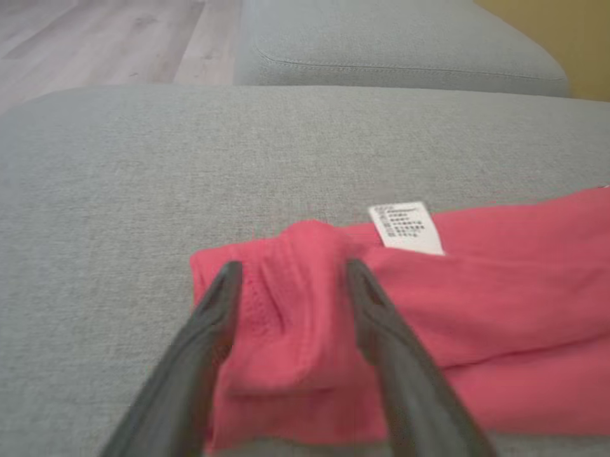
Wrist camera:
pixel x=34, y=58 camera depth: 46.2 inches
deeper of pixel x=150, y=35 and pixel x=70, y=401: pixel x=150, y=35
nearest to cam (the wooden floor near x=46, y=38|pixel x=455, y=164): pixel x=455, y=164
